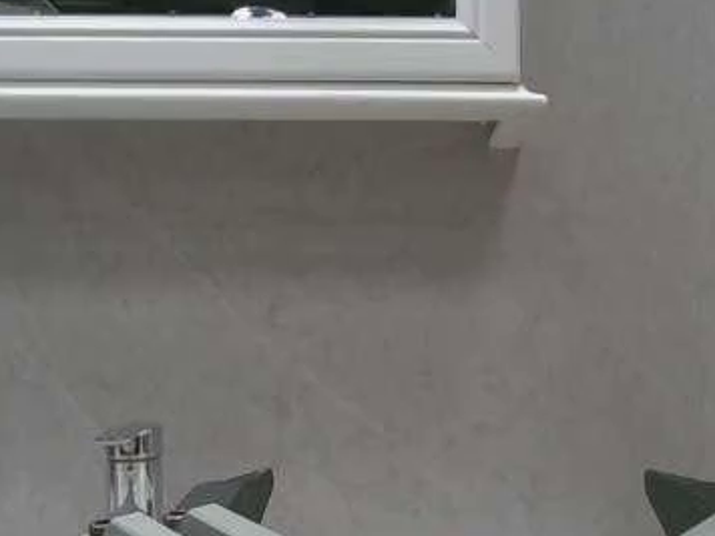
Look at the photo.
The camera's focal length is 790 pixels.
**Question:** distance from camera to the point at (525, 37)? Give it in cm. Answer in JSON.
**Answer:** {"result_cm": 71.7}

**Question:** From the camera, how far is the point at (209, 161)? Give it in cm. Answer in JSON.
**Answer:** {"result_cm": 71.9}

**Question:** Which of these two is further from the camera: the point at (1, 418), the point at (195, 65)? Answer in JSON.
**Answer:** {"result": "point at (1, 418)"}

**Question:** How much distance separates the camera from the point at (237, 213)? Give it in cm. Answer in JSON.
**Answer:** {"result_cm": 71.3}

